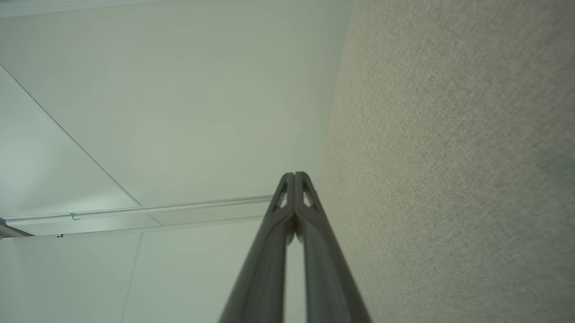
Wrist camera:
**how about the spot at pixel (96, 70), is it farther than 100 cm from the camera
(yes/no)**
no

**how about the spot at pixel (168, 215), is it farther than 60 cm from the camera
(yes/no)**
yes

**how about the spot at pixel (425, 148), is it farther than 40 cm from the camera
(yes/no)**
no

**how about the spot at pixel (230, 151), is it farther than 200 cm from the camera
(yes/no)**
no

**how about the spot at pixel (447, 273), is it farther than 40 cm from the camera
(yes/no)**
no

**how about the spot at pixel (126, 208), is it farther than 300 cm from the camera
(yes/no)**
no

**How far is it from the spot at pixel (447, 273) over to the spot at pixel (126, 208)?**
142.6 cm

